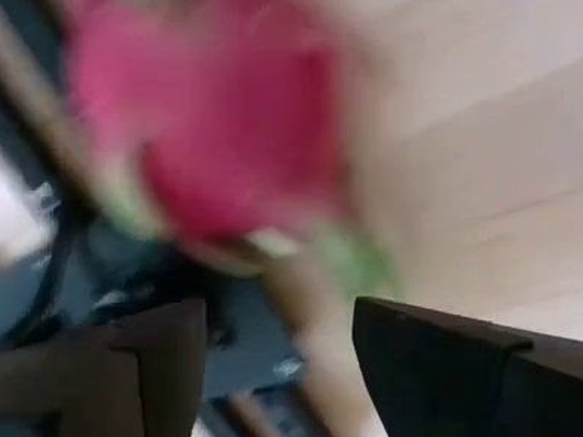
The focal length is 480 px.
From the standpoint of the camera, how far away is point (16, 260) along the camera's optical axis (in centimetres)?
30.7

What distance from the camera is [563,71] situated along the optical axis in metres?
0.18

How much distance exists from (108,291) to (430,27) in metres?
0.20

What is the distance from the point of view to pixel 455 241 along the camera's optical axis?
22.3 cm

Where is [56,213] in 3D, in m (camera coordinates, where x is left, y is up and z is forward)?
(0.131, 0.003, 0.253)

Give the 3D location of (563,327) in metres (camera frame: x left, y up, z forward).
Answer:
(-0.121, -0.049, 0.227)

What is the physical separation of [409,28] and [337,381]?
0.19 meters

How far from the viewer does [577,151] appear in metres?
0.19

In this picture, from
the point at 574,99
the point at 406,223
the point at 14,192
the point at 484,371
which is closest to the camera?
the point at 484,371

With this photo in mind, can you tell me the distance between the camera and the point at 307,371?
10.99 inches

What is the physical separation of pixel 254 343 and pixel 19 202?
6.73 inches

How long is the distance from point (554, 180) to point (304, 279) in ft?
0.39

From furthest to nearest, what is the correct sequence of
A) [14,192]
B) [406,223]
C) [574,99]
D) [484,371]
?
[14,192] → [406,223] → [574,99] → [484,371]

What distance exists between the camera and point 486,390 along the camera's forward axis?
2.60 inches

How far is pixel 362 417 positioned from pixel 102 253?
0.18 metres

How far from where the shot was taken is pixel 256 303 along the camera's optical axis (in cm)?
24.6

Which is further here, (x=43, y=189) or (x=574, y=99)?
(x=43, y=189)

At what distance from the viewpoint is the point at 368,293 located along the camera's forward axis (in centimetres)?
24.5

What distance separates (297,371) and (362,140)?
131mm

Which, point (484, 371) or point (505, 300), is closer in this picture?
point (484, 371)

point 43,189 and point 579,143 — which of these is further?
point 43,189

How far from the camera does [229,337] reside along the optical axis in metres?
0.26

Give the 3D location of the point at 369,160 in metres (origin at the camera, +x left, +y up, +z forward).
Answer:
(-0.033, 0.025, 0.216)
